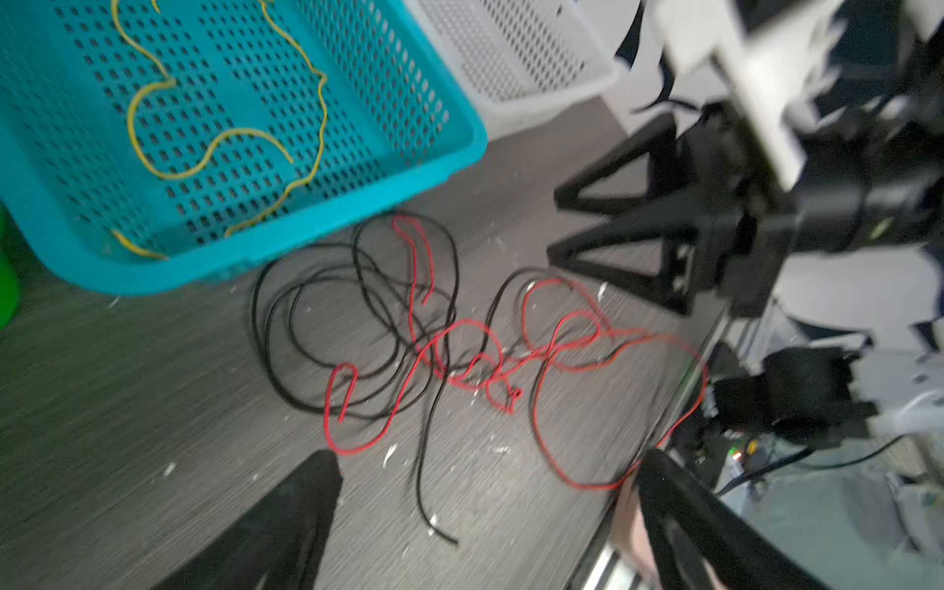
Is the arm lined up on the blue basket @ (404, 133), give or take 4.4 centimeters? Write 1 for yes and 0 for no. 0
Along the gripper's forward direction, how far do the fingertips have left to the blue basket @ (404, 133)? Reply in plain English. The approach depth from the fingertips to the blue basket @ (404, 133) is about 0.287 meters.
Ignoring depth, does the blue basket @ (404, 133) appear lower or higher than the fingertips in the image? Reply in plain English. In the image, the blue basket @ (404, 133) appears higher than the fingertips.
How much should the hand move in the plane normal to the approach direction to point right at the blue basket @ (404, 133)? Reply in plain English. To line the gripper up with the blue basket @ (404, 133) in its own frame, it should move 0.074 meters to the left and 0.065 meters up.
